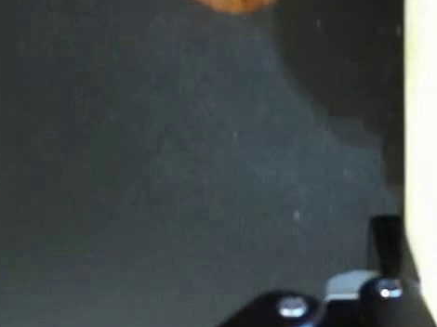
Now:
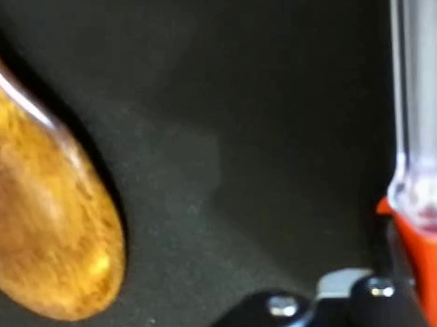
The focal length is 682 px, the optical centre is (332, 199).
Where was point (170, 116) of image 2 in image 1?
out of view
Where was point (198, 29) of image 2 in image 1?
out of view
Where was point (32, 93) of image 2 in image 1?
out of view
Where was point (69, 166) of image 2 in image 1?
out of view
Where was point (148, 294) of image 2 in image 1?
out of view
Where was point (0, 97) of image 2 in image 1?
out of view
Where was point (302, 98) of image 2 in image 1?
out of view
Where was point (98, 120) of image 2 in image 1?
out of view
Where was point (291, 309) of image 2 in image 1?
on the gripper
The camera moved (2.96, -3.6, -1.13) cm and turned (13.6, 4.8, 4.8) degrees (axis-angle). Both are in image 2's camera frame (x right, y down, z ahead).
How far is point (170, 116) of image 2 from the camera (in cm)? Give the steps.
Match in image 1: out of view, so can't triangulate
Depth by eye ≈ 17.1 cm
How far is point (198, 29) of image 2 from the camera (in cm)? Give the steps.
Match in image 1: out of view, so can't triangulate
Depth by eye ≈ 16.3 cm
